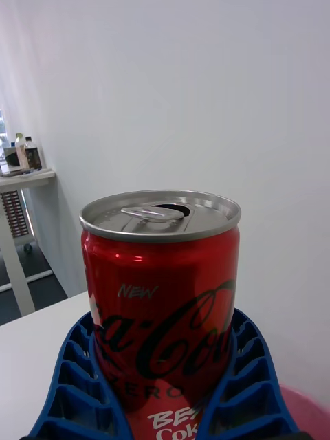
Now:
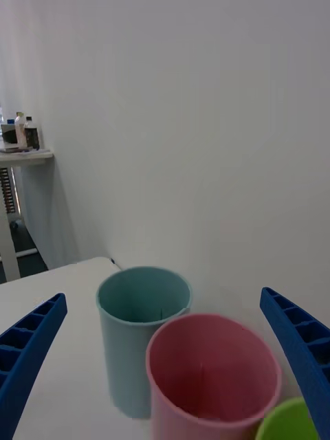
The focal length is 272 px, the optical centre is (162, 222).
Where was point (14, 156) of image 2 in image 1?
[16, 179]
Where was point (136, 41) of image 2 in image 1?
[126, 29]
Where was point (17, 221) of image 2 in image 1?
[31, 243]
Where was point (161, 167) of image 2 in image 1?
[170, 177]
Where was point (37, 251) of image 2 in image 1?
[52, 272]
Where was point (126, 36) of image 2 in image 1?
[114, 25]
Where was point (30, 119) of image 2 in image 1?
[30, 139]
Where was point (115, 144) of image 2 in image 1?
[115, 156]
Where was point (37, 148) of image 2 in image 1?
[39, 168]
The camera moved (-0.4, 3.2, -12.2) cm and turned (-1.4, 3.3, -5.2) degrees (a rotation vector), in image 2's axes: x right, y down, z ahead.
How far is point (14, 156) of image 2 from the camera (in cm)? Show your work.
Match in image 1: (16, 179)
Lens distortion: small
Without the rotation = (16, 179) rotated by (1.4, -3.3, 5.2) degrees = (-1, 156)
Disparity in x = -1 − 14 = -15 px
Pixels from centre = -1 − 162 = -163 px
Depth = (focal length × move right − pixels from centre × move ahead) ÷ disparity = (272 × (-0.4) − (-163) × (-12.2)) ÷ (-15) = (-108.8 − 1988.6) ÷ (-15) = -2097.4 ÷ (-15) = 139.8 cm
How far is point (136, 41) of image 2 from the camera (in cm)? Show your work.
Match in image 1: (126, 29)
Lens distortion: small
Without the rotation = (126, 29) rotated by (1.4, -3.3, 5.2) degrees = (128, 14)
Disparity in y = 14 − 41 = -27 px
Pixels from centre = 14 − 222 = -208 px
Depth = (focal length × move down − pixels from centre × move ahead) ÷ disparity = (272 × 3.2 − (-208) × (-12.2)) ÷ (-27) = (870.4 − 2537.6) ÷ (-27) = -1667.2 ÷ (-27) = 61.7 cm
